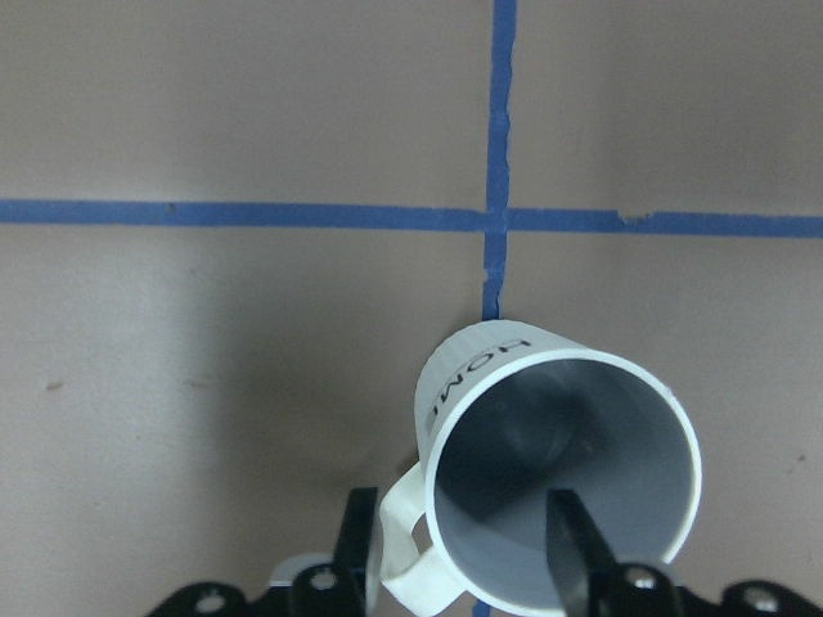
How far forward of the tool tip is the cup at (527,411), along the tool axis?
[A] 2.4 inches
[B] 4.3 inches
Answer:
[B] 4.3 inches
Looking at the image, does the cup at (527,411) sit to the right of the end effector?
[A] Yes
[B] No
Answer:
[A] Yes
